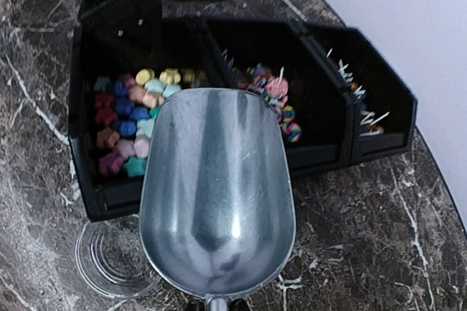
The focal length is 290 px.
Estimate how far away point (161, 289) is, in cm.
28.3
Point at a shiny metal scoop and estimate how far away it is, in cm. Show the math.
Position in the image: (218, 215)
Opposite edges: (140, 226), (294, 226)
Size in the image = 294 - 140 = 154 px
Actual size ≈ 5.8 cm
Depth = focal length × actual size / size in the image = 290 × 5.8 / 154 = 10.9 cm
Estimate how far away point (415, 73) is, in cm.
40.7
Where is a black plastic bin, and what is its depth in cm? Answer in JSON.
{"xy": [387, 93], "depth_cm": 31.3}
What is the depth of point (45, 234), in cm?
26.7
